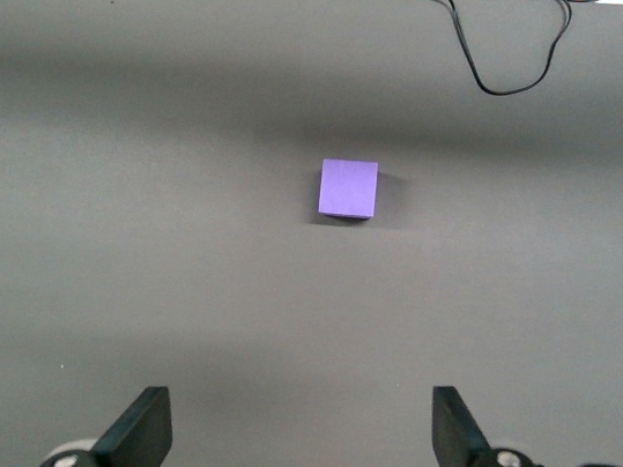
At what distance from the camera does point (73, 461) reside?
0.355ft

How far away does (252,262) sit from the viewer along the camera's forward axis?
0.557m

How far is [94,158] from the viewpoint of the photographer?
574mm

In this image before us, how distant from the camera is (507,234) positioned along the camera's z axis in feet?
1.750

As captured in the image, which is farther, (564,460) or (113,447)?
(564,460)

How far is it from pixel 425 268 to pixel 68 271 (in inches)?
17.76

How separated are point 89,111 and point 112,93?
0.038m

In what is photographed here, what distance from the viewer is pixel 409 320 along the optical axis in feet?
1.776

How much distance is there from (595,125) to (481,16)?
0.190 metres

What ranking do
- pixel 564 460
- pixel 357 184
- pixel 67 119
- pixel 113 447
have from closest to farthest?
pixel 113 447
pixel 357 184
pixel 564 460
pixel 67 119

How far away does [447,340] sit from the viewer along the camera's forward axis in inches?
21.16

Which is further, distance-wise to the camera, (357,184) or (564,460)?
(564,460)

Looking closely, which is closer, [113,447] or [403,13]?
[113,447]

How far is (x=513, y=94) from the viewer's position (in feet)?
1.752

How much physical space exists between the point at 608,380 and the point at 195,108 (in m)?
0.605

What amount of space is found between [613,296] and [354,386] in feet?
1.085

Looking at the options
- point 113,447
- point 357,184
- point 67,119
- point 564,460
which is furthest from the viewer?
point 67,119

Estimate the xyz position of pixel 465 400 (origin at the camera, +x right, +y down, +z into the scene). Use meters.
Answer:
(0.188, 0.204, 0.535)

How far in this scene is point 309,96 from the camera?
0.553m

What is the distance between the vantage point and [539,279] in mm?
530

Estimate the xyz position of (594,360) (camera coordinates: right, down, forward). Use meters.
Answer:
(0.342, 0.153, 0.524)

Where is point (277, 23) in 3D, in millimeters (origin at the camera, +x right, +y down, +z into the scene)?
(-41, -259, 557)

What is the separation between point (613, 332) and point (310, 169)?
1.364ft
